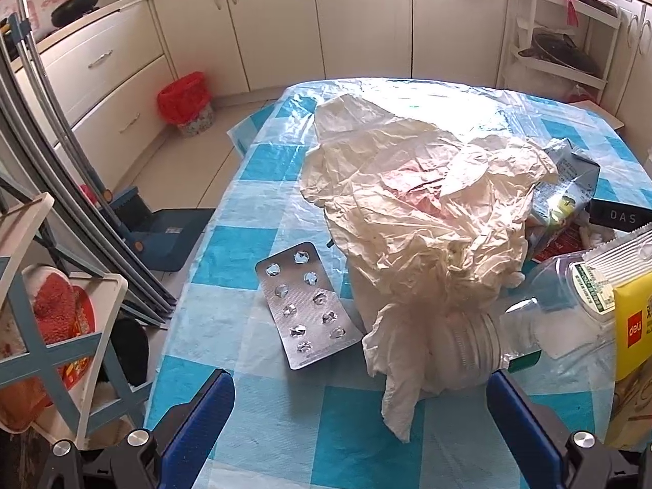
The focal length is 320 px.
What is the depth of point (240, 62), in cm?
107.7
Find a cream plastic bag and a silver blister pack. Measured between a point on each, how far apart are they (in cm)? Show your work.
Cream plastic bag: pixel (424, 211), depth ≈ 14.7 cm
Silver blister pack: pixel (314, 324), depth ≈ 18.9 cm
Difference across the image ≈ 8.4 cm
Depth difference = 18.9 − 14.7 = 4.2 cm
Total distance = √(difference across the image² + depth difference²) = √(8.4² + 4.2²) = 9.4 cm
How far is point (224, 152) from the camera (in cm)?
106.2
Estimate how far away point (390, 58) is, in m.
1.048
